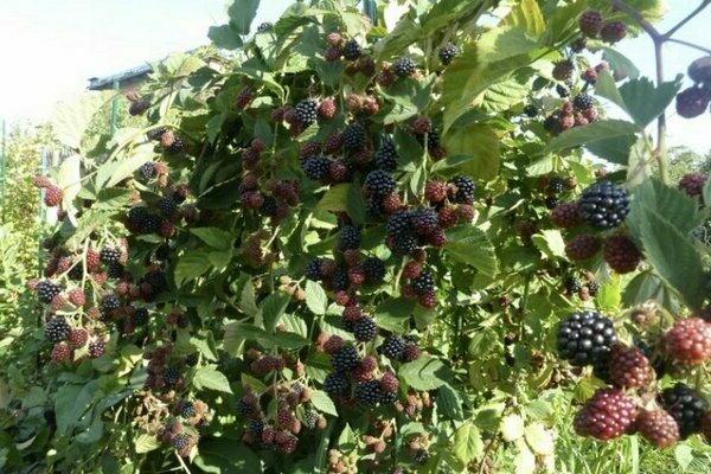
The cluster of blackberry @ 281,420 sits one hundred forty-one centimetres from the camera.
distance from the green leaf @ 484,68 to the serrated leaf @ 591,134 is roughly fourteen centimetres
The distance from the camera to the serrated leaf @ 591,134 is ninety-six centimetres.
Straight-line distance, the spot at 302,407 to the cluster of blackberry @ 281,420: five centimetres.
